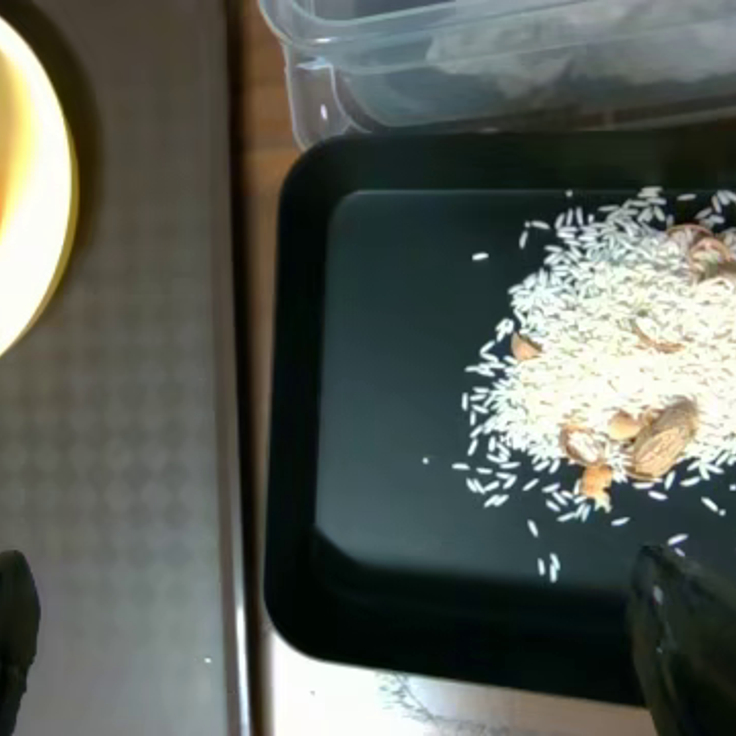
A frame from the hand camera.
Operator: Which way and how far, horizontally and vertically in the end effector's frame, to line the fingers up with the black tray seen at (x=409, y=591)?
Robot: right by 0.036 m, then down by 0.123 m
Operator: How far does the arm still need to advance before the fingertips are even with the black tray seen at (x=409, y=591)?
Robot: about 0.134 m
